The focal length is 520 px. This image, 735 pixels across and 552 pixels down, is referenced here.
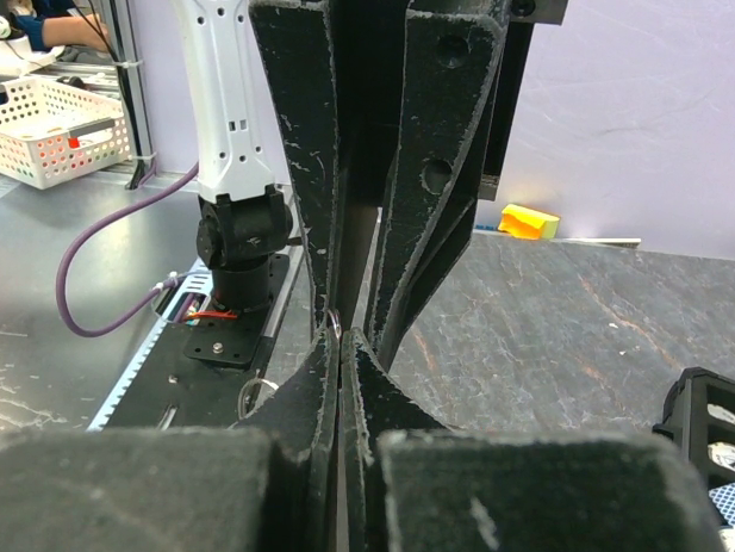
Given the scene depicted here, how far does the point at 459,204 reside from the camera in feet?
0.58

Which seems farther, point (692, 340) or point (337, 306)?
point (692, 340)

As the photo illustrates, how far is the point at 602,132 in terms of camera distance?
0.75 m

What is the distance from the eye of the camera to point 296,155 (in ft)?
0.48

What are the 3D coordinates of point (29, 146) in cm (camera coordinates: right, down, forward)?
(-48.7, -18.7, 71.6)

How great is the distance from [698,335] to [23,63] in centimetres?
141.6

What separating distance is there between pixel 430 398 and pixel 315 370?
1.344 ft

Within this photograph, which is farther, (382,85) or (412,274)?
(412,274)

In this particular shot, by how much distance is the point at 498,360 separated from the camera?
54.8 cm

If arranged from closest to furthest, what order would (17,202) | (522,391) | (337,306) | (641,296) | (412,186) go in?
1. (412,186)
2. (337,306)
3. (522,391)
4. (641,296)
5. (17,202)

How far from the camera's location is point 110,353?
505 mm

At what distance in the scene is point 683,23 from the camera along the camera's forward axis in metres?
0.66

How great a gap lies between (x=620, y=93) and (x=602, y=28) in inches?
3.70

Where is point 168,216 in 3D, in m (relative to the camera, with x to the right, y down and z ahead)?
(-0.289, -0.086, 0.734)

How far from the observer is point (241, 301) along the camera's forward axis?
549 millimetres

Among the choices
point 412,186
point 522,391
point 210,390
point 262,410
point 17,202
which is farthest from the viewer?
point 17,202

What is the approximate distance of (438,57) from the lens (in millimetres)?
118

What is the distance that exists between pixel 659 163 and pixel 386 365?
29.90 inches

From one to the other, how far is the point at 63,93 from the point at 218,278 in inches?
27.07

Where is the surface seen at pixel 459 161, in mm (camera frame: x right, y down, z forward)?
(24, -30, 135)

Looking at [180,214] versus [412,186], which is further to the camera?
[180,214]

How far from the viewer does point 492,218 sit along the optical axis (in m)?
0.84

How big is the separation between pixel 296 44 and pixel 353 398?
3.41 inches
